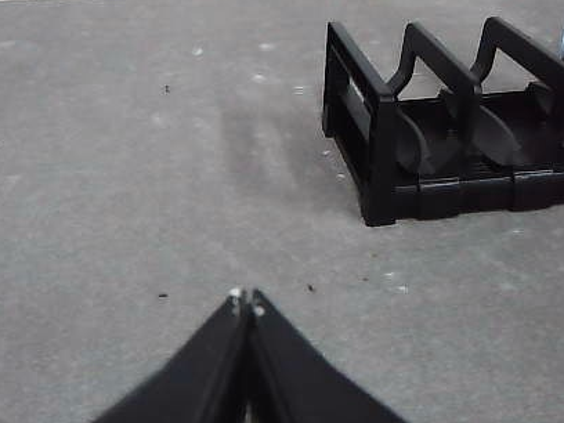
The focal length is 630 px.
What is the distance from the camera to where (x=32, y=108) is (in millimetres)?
470

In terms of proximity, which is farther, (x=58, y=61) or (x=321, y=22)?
(x=321, y=22)

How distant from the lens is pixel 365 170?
35.3cm

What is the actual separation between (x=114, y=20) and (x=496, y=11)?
39.6 centimetres

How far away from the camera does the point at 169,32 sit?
609 millimetres

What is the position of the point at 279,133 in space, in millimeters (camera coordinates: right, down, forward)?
(-1, -55, 442)

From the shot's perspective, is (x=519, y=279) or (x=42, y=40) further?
(x=42, y=40)

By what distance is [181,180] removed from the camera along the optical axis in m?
0.389

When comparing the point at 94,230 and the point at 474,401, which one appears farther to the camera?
the point at 94,230

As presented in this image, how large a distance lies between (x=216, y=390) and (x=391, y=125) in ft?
0.813

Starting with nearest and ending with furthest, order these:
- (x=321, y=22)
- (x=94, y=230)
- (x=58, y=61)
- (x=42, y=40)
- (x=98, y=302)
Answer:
1. (x=98, y=302)
2. (x=94, y=230)
3. (x=58, y=61)
4. (x=42, y=40)
5. (x=321, y=22)

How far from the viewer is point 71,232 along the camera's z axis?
343 millimetres

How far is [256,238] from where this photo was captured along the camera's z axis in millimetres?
342

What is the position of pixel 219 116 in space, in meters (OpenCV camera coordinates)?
(-0.047, -0.070, 0.462)

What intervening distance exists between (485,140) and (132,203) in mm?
219

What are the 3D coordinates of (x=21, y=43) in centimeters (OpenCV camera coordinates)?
(-25.0, -16.1, 58.5)

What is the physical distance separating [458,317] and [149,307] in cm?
14.3

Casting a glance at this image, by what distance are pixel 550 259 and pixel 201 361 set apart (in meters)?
0.276

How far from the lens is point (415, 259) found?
330 millimetres

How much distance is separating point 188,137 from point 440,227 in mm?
183

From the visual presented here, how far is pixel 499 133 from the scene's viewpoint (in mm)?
396

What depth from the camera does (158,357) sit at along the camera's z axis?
10.72 inches

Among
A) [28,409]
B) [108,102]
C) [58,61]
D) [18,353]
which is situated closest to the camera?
[28,409]
